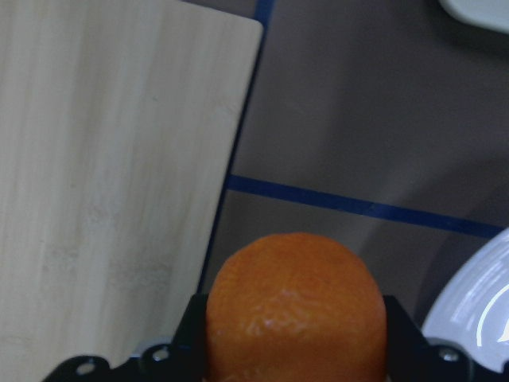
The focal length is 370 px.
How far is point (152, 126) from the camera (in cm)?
23.2
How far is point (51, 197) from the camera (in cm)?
23.5
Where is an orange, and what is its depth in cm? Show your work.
Pixel: (296, 308)
Endpoints: (207, 307), (384, 307)
Span in pixels = 384 − 207 = 177 px
Real span ≈ 6.5 cm
Depth = focal length × real span ÷ span in pixels = 370 × 6.5 ÷ 177 = 13.6 cm
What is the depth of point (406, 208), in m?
0.258
